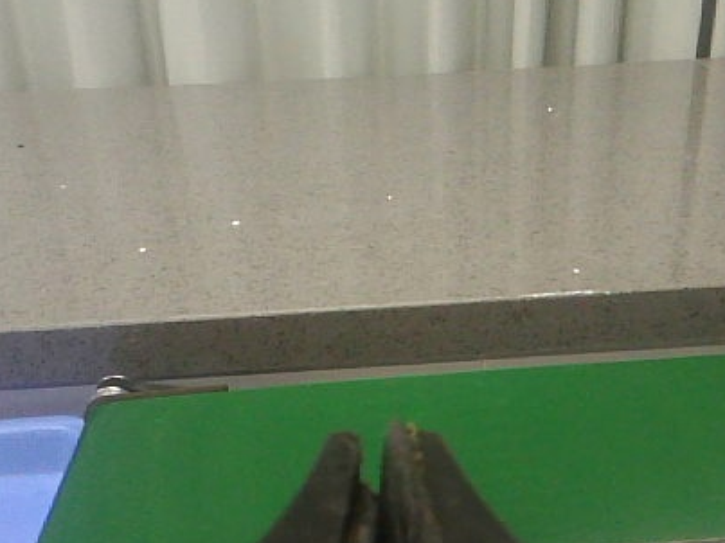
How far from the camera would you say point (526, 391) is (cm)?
48.6 cm.
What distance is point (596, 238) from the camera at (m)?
0.620 m.
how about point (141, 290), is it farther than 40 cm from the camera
Yep.
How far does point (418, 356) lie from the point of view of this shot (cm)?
55.4 cm.
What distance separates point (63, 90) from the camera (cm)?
115.0 cm.
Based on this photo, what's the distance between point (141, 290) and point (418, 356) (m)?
0.186 m.
